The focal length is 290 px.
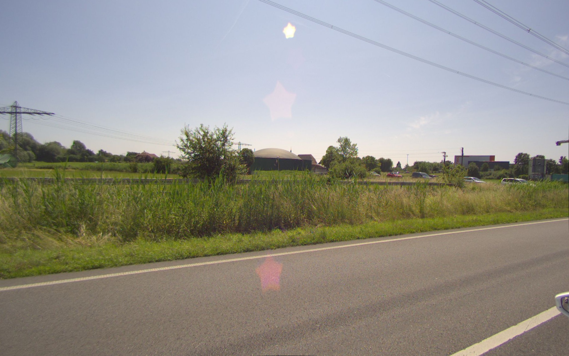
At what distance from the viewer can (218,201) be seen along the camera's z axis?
26.5ft

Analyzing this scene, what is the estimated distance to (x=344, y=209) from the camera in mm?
10274

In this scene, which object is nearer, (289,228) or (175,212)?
(175,212)

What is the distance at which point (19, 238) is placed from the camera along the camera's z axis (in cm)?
590

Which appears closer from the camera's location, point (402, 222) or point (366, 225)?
point (366, 225)

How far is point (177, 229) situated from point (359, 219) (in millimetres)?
6005

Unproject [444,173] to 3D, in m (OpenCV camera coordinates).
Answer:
(16.95, -0.71, 31.23)

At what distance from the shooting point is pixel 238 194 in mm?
9772

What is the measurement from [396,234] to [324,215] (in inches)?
94.3

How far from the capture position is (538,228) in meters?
9.56

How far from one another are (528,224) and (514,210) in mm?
3601

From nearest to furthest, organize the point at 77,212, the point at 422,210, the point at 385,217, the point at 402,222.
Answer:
1. the point at 77,212
2. the point at 402,222
3. the point at 385,217
4. the point at 422,210

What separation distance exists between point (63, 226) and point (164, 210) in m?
2.19

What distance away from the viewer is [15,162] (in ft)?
222

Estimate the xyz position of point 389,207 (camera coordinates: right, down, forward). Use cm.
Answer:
(392, 102, 1112)

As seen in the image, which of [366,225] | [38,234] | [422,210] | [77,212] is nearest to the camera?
[38,234]

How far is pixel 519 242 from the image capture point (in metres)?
7.28

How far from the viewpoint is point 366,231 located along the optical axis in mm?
8026

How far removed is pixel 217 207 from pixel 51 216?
374 cm

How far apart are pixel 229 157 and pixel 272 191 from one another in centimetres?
800

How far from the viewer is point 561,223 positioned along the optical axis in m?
10.8

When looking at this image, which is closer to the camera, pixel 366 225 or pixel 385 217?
pixel 366 225

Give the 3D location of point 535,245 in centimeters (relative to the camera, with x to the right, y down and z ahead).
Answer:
(597, 151, 700)
